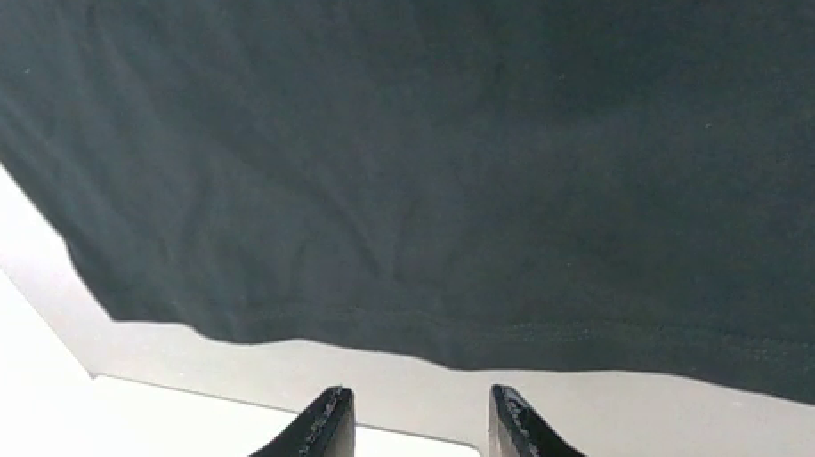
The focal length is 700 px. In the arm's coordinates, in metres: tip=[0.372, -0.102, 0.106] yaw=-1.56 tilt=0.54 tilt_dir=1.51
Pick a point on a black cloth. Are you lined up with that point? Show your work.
Black cloth: pixel (566, 128)
Going straight down, the gripper lands at: (574, 193)
Gap right in the image ≈ -0.006 m
Gap up in the image ≈ 0.019 m
Image right, in the arm's axes = (cos(yaw), sin(yaw)) = (cos(-1.56), sin(-1.56)) = (0.011, -1.000)
Image up, in the arm's axes = (-sin(yaw), cos(yaw)) = (1.000, 0.011)
Move = gap right × image right + gap up × image up = -0.006 × (0.011, -1.000) + 0.019 × (1.000, 0.011) = (0.019, 0.006) m
Goal = tip + move = (0.372, -0.102) + (0.019, 0.006) = (0.391, -0.096) m
Distance to move = √(0.019² + 0.006²) = 0.01992 m
Lined up (within 0.02 m)? 0.01992 < 0.02, so yes
